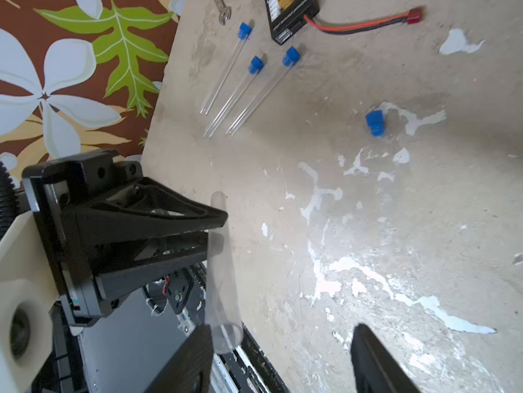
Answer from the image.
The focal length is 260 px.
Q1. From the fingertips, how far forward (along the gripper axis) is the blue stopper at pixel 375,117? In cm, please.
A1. About 19.2 cm, forward only.

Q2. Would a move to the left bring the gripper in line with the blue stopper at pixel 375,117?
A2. no

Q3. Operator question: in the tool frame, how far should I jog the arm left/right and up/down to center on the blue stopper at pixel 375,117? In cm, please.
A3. The gripper should go 9.0 cm to the right and 3.5 cm up.

